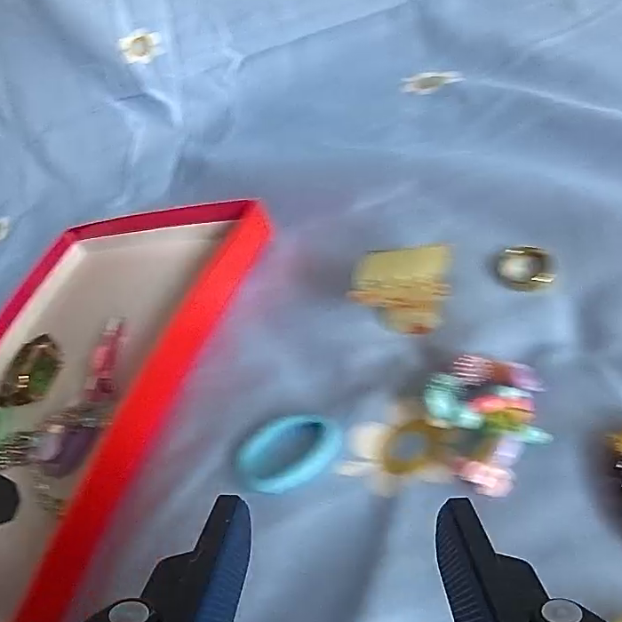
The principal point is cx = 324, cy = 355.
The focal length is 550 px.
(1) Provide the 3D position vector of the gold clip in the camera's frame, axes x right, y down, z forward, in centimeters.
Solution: (2.9, -3.5, 22.4)
